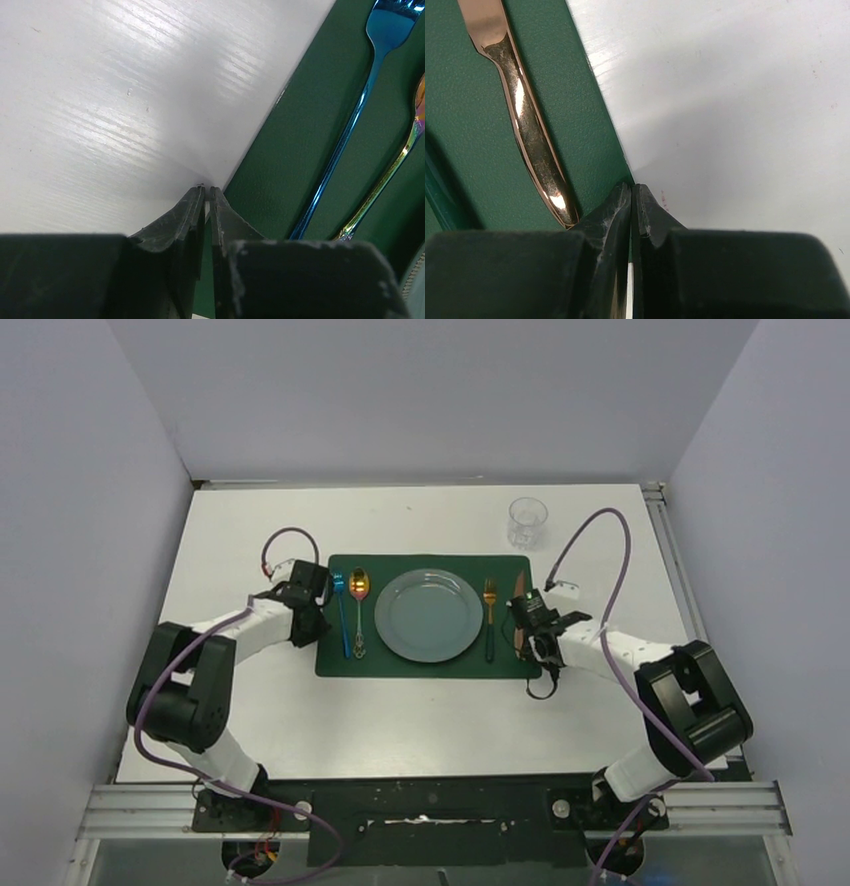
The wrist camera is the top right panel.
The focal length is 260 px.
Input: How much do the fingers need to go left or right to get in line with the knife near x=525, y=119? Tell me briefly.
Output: Maybe 5.3 cm left.
